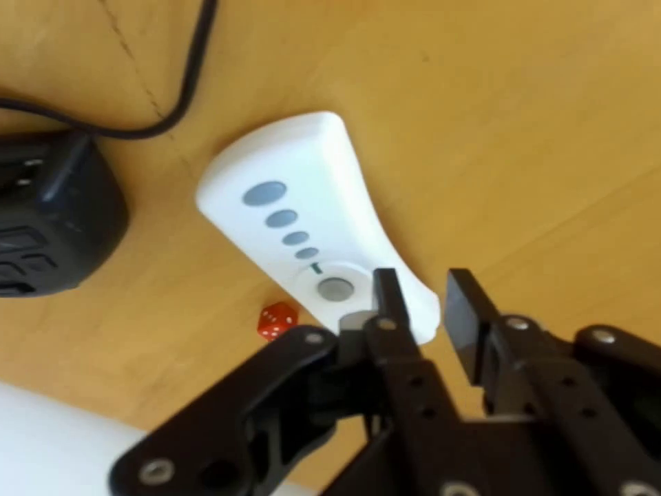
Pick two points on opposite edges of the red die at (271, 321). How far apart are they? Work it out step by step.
Physical size ≈ 2.2 cm
Endpoints: (258, 331), (291, 308)
Size in the image = √((291 - 258)² + (331 - 308)²) = 40 px
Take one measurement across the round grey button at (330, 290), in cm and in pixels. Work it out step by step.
Physical size ≈ 1.6 cm
Endpoints: (317, 290), (353, 290)
Size in the image = 353 - 317 = 36 px
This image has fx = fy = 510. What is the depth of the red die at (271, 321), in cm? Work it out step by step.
Distance = focal length × physical size / size in the image = 510 × 2.2 / 40 = 28.1 cm
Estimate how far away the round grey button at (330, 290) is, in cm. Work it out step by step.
Distance = focal length × physical size / size in the image = 510 × 1.6 / 36 = 22.7 cm
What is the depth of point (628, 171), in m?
0.197
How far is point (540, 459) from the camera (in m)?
0.085
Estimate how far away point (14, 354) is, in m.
0.328
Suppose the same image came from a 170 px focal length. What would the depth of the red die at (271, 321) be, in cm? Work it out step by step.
Distance = focal length × physical size / size in the image = 170 × 2.2 / 40 = 9.4 cm
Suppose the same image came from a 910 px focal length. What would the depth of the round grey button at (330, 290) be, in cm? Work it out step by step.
Distance = focal length × physical size / size in the image = 910 × 1.6 / 36 = 40.4 cm
